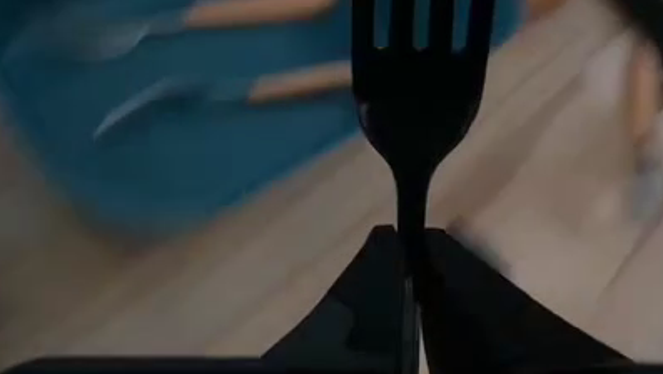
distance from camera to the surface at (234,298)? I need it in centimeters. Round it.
31 cm
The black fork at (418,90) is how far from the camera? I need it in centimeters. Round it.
10 cm
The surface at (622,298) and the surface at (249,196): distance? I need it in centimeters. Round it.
30 cm
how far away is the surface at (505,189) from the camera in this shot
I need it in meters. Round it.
0.40 m
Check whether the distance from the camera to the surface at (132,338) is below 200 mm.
No
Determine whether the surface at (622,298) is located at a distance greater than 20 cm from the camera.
Yes
